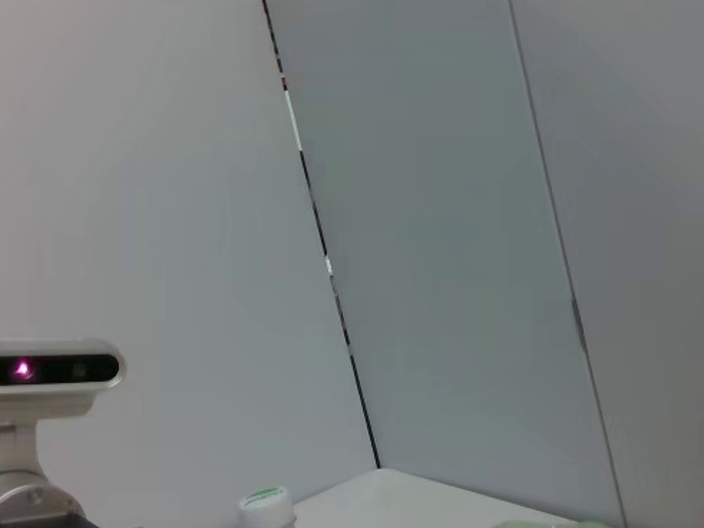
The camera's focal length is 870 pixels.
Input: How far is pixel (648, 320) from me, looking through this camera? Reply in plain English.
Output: From the lens, pixel (648, 320) is about 685mm away.
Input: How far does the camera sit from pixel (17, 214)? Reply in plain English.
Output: Measured from the camera, pixel (17, 214) is 956mm away.
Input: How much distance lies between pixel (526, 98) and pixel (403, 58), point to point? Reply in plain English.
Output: The distance from pixel (526, 98) to pixel (403, 58) is 181mm.
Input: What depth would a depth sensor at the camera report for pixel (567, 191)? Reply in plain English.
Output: Pixel (567, 191) has a depth from the camera of 728mm.
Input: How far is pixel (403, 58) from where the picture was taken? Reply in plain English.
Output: From where the picture was taken, pixel (403, 58) is about 879mm away.
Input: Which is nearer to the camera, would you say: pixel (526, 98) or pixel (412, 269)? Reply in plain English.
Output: Between pixel (526, 98) and pixel (412, 269), the one closer to the camera is pixel (526, 98).
